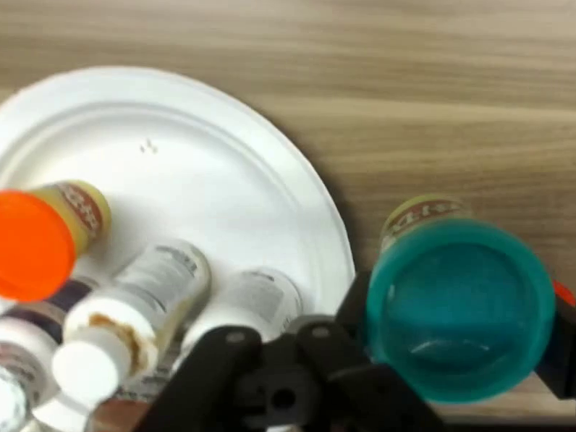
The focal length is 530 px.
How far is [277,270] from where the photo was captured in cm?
29.3

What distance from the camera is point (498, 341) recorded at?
5.96 inches

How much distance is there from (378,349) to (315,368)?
0.05 meters

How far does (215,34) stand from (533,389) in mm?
257

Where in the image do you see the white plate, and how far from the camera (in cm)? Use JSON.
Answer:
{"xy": [192, 169], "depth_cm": 28.5}

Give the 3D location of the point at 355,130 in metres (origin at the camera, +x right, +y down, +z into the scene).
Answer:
(0.034, -0.043, 0.265)

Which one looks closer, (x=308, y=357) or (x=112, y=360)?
(x=308, y=357)

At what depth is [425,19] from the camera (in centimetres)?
24.4

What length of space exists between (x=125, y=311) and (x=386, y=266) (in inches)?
4.94

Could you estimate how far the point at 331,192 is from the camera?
0.28 m

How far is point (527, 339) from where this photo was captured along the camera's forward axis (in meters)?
0.14

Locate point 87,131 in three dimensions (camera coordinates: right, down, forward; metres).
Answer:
(-0.100, -0.042, 0.281)

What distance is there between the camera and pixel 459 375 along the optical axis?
15.3 centimetres

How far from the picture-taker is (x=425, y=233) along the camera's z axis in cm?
14.9

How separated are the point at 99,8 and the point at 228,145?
89mm

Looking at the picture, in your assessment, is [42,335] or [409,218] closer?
[409,218]

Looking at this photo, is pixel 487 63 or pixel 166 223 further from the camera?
pixel 166 223

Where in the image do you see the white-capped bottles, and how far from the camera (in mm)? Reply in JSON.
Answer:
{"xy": [163, 278], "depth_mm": 255}

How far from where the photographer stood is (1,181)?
0.28 m
